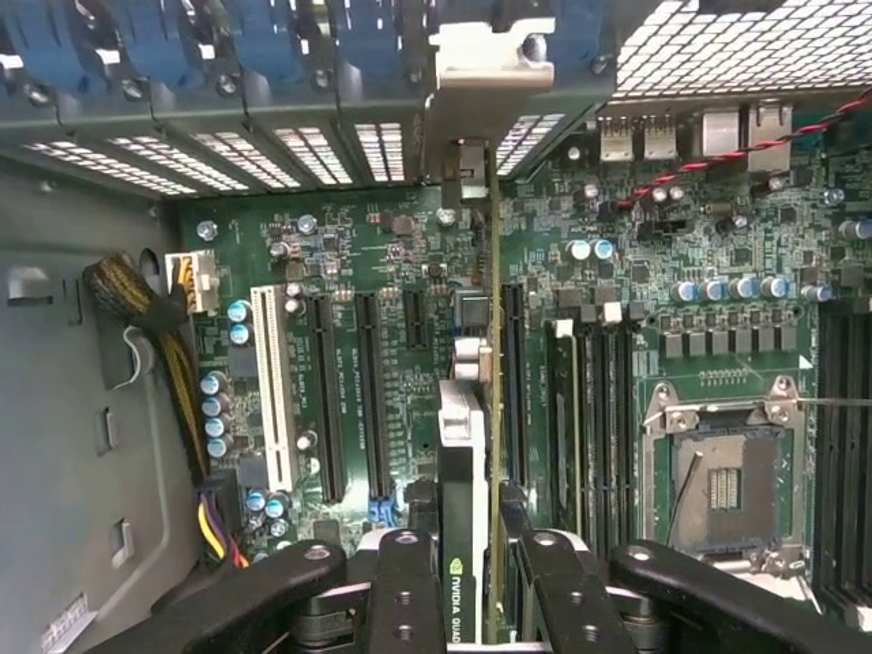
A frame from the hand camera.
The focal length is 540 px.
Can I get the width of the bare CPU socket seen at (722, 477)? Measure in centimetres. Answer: 4.4
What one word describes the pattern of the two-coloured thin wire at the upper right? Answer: Twisted
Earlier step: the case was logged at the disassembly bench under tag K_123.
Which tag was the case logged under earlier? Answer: Tag K_123
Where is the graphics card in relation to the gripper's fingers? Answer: The graphics card is between the two gripper fingers.
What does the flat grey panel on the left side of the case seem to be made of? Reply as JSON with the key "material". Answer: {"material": "metal"}
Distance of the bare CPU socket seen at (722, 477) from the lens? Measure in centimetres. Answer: 24.4
